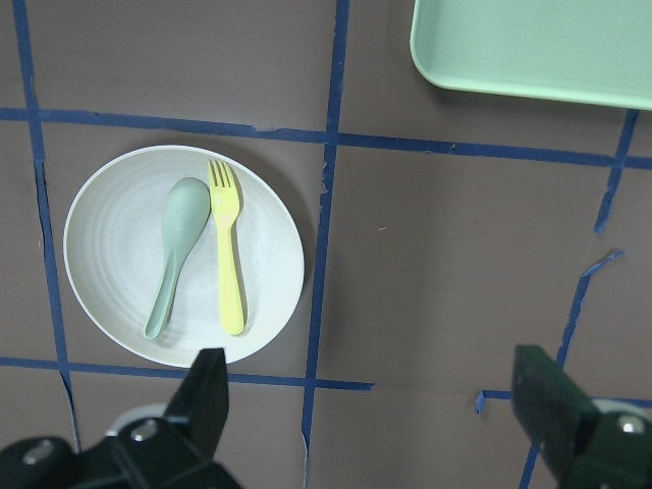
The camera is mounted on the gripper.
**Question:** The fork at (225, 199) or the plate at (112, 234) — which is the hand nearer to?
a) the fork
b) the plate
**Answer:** a

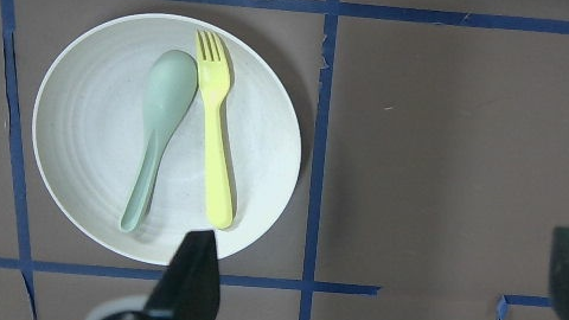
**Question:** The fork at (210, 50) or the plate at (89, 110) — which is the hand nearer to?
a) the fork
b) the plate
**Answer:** a

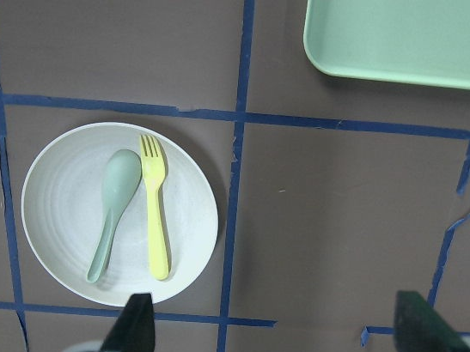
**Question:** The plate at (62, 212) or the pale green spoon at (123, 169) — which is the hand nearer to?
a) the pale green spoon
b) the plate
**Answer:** a

